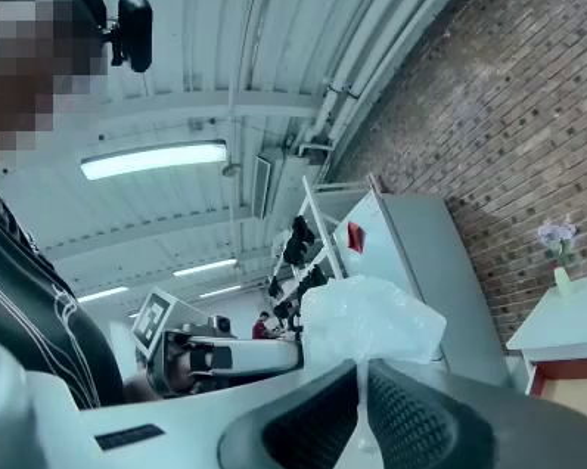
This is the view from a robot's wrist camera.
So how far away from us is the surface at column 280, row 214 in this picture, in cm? Roughly 339.1 cm.
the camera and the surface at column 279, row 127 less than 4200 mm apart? Yes
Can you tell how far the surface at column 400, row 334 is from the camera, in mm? Approximately 101 mm.
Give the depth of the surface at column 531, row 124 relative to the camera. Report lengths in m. Roughly 0.640 m.
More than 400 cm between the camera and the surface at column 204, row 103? No
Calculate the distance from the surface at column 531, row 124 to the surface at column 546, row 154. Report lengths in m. Roughly 0.177 m in a straight line.
